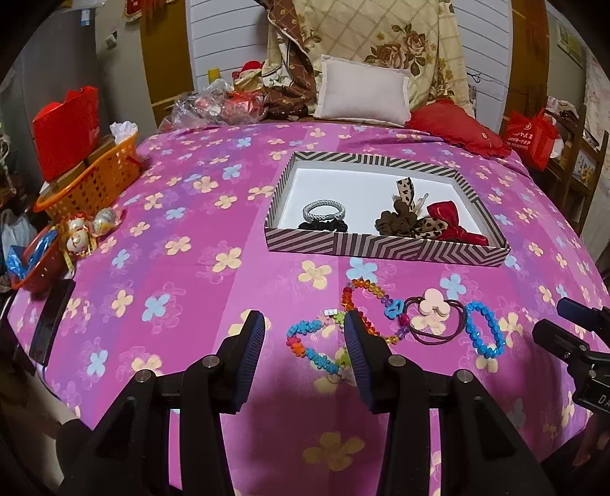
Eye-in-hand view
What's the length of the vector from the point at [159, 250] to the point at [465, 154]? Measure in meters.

0.810 m

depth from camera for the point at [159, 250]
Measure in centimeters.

29.0 cm

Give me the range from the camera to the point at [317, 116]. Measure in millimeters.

832 mm

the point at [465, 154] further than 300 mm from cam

yes

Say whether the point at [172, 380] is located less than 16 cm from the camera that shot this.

yes

